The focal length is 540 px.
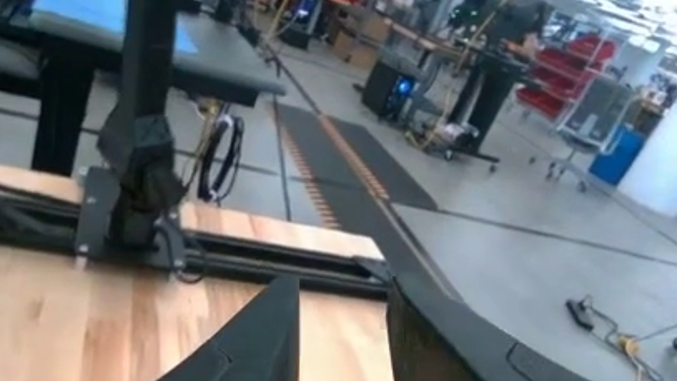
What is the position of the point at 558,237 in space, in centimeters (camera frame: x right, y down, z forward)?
(166.9, 36.2, 425.5)

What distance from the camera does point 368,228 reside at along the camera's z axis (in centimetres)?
305.6

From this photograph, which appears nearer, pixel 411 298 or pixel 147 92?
pixel 411 298

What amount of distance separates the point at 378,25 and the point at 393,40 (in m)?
0.24

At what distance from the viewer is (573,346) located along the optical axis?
9.091ft

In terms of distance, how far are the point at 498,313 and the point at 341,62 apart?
391.8 centimetres

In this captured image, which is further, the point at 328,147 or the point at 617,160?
the point at 617,160

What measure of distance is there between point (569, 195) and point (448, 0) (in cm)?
223.5

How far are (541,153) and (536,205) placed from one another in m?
1.38

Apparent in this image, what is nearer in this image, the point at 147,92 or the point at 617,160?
the point at 147,92

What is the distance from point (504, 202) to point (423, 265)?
182.6cm

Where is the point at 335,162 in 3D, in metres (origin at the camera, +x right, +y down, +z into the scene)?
(-0.032, -0.195, 3.810)

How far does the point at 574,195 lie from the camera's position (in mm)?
5486

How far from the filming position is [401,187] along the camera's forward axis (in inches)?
152.92

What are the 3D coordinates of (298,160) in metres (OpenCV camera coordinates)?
(-0.272, -0.196, 3.574)

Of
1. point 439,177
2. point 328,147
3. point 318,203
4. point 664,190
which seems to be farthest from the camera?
point 664,190

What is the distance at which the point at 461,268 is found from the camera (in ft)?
10.08

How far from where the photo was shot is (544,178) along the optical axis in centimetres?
554.8

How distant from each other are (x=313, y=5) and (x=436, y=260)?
3.69 meters

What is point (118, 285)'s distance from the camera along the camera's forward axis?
22.71 inches

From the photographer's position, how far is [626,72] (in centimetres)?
561.0

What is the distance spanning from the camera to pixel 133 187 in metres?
0.56

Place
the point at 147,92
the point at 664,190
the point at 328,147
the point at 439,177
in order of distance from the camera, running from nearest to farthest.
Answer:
the point at 147,92 < the point at 328,147 < the point at 439,177 < the point at 664,190
